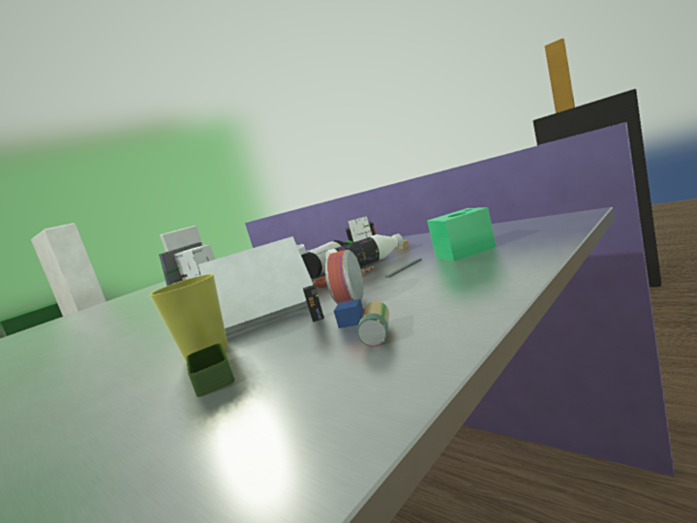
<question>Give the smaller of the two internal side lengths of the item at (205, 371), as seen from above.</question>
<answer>4 centimeters</answer>
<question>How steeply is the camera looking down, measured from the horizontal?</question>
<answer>10 deg</answer>
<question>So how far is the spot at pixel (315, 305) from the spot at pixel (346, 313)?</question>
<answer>8 centimeters</answer>
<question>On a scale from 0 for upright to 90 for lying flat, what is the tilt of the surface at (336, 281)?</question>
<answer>10 deg</answer>
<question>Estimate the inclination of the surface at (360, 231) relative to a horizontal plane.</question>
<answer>69 deg</answer>
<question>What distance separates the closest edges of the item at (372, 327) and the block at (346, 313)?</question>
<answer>2 centimeters</answer>
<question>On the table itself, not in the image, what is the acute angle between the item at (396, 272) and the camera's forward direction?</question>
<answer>49 deg</answer>
